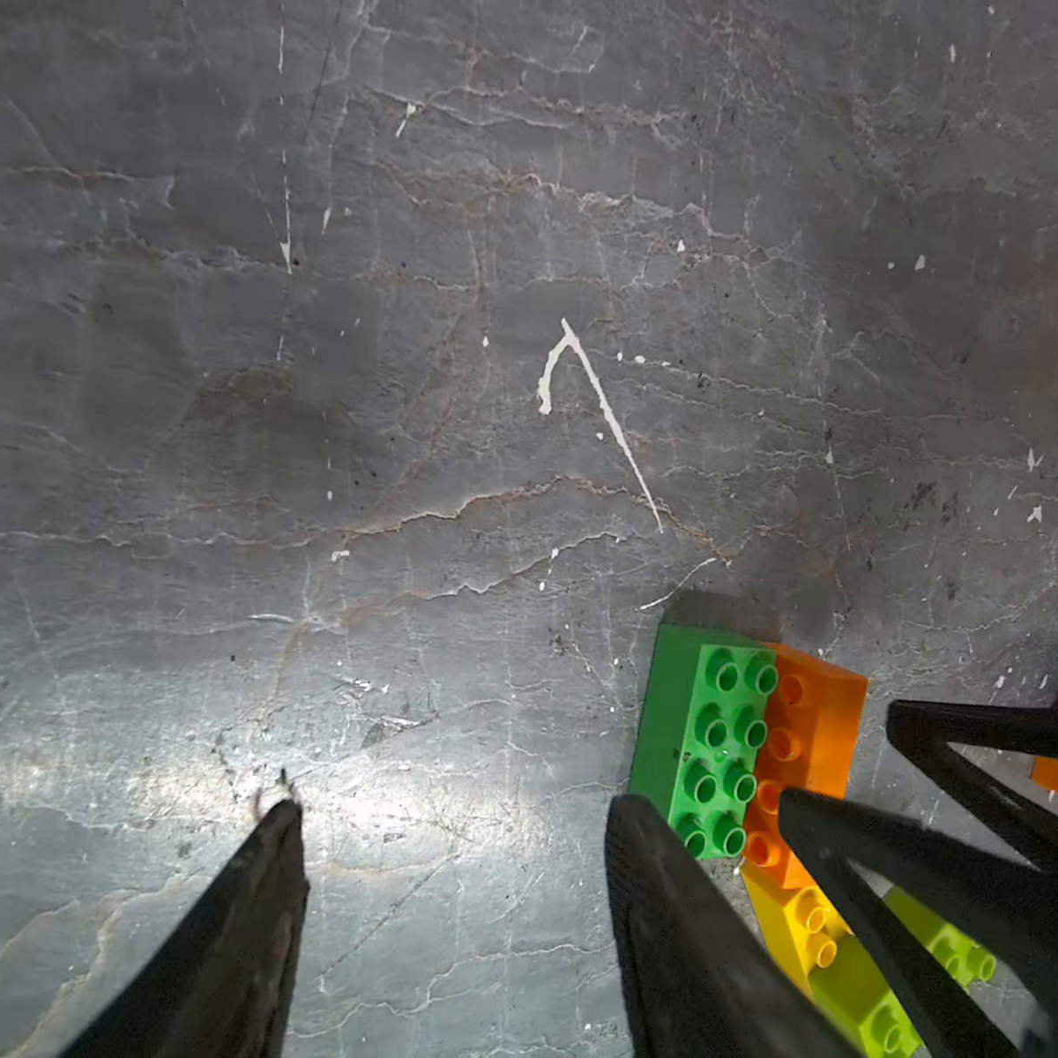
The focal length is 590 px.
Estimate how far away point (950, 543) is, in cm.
24.2
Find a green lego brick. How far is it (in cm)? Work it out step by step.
Location: (711, 670)
Edges: (639, 730), (757, 754)
Apparent span = sqrt((757 - 639)**2 + (754 - 730)**2) = 120 px
Real span ~ 3.6 cm
Depth = focal length * real span / apparent span = 590 * 3.6 / 120 = 17.7 cm
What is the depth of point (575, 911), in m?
0.192
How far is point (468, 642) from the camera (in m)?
0.166
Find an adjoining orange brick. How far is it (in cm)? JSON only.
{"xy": [817, 703], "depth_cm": 17.7}
